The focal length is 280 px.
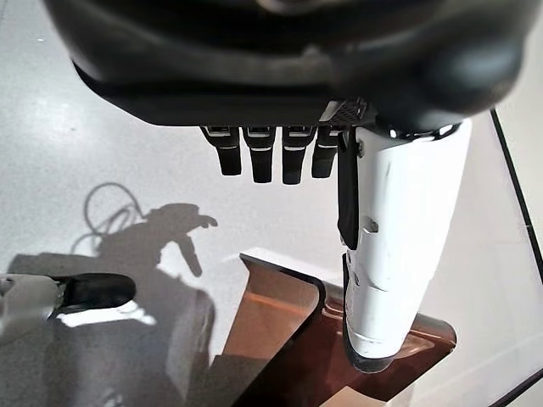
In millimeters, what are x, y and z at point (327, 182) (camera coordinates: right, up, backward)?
(141, 50, -785)

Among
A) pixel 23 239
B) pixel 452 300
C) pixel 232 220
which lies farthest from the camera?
pixel 452 300

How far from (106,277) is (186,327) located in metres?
0.176

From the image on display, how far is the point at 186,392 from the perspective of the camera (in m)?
0.515

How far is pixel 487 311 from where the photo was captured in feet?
3.133

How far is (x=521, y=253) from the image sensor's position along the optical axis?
1144 mm

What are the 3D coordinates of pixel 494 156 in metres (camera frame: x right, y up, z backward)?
(0.971, 0.198, -1.232)

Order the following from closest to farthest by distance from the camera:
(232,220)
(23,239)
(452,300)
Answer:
1. (23,239)
2. (232,220)
3. (452,300)

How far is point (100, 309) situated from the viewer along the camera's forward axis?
48.9cm

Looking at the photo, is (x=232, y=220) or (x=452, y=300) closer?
(x=232, y=220)

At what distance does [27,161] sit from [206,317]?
17.30 inches

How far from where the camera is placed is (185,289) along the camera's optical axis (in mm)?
556

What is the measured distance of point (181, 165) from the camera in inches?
24.10

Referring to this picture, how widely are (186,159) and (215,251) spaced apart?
216mm

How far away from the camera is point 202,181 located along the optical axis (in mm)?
625

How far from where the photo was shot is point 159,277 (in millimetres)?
541

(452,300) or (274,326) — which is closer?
(274,326)

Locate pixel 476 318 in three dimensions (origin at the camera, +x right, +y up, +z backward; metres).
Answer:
(0.666, -0.398, -0.921)

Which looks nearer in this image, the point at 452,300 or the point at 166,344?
the point at 166,344

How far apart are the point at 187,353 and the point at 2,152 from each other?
19.42 inches

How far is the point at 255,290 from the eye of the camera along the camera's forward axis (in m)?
0.615

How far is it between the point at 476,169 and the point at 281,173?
0.923 m

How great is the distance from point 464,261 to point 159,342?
988 mm
